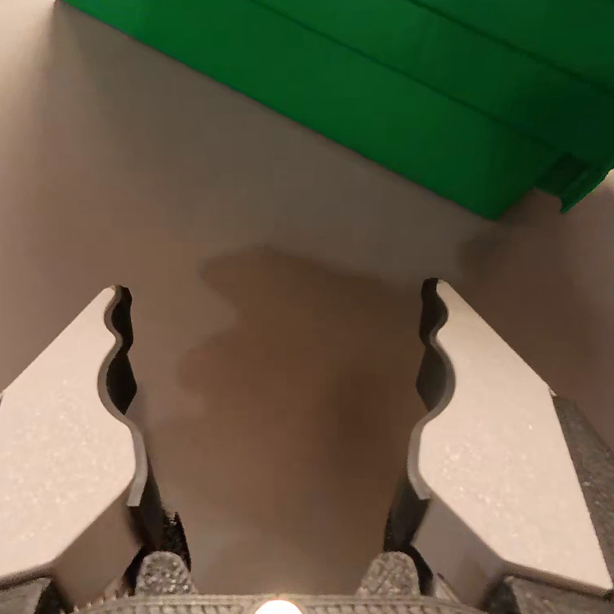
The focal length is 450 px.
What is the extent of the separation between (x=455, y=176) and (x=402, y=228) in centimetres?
3.3

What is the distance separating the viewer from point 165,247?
0.187 m

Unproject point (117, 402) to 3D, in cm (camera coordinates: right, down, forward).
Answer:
(-4.3, 2.2, 9.8)

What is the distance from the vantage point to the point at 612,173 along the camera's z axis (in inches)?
10.45

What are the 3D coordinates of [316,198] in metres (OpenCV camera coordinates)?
(0.003, -0.051, 0.216)

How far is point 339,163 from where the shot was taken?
0.230m

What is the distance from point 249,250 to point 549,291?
5.52 inches

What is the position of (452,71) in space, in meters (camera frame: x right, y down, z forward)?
(0.053, -0.088, 0.178)

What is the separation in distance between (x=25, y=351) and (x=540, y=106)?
20.7 cm

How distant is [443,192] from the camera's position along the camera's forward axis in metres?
0.227

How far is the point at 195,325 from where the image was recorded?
0.173 m

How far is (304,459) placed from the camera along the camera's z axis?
15.8 cm

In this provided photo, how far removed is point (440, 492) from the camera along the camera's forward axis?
0.229 feet

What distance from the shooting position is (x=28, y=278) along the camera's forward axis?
168mm

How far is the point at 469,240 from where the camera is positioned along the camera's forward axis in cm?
22.2
